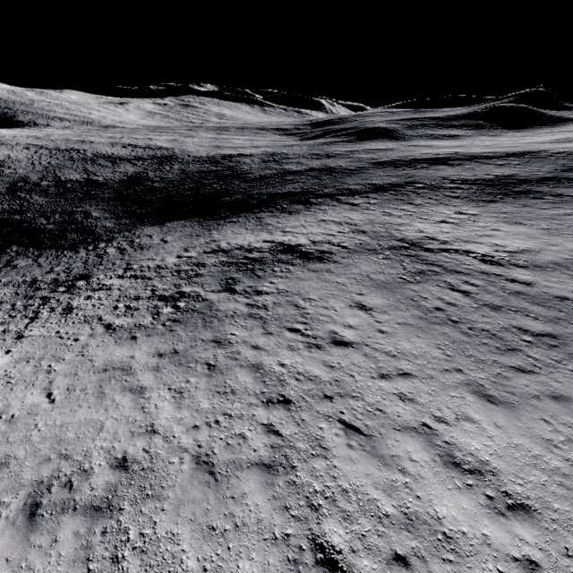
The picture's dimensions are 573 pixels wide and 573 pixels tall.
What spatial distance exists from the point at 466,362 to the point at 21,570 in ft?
41.4

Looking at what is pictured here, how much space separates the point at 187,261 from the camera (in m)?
24.9

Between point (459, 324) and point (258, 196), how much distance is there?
35.7m

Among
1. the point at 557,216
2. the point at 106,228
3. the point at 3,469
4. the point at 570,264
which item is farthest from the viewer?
the point at 106,228

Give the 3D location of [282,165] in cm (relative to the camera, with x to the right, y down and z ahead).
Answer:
(-82, -2470, 5834)

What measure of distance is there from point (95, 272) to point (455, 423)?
30.4 metres

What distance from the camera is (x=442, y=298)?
13734 mm

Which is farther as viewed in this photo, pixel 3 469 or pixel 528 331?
pixel 528 331

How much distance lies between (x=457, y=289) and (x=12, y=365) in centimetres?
2177

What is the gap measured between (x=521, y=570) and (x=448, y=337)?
7.16 m

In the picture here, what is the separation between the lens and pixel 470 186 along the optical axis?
32344 mm

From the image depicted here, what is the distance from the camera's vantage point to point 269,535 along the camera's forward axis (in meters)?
5.91

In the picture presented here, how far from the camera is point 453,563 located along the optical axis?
5242 mm

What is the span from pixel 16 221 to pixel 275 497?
5884 centimetres

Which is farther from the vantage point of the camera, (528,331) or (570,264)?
(570,264)

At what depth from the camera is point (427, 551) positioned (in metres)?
5.43

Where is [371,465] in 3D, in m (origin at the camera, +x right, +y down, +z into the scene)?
(2.08, 4.39, 7.04)

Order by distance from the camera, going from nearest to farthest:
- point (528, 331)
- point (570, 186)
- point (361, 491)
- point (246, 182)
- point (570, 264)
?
point (361, 491) < point (528, 331) < point (570, 264) < point (570, 186) < point (246, 182)

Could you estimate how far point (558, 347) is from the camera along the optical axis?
32.8 ft

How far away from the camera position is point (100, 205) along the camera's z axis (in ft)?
160

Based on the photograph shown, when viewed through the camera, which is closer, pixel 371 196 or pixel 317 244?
pixel 317 244

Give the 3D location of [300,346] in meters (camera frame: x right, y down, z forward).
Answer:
(0.57, 2.45, 11.80)

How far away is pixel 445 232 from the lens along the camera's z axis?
2177 cm
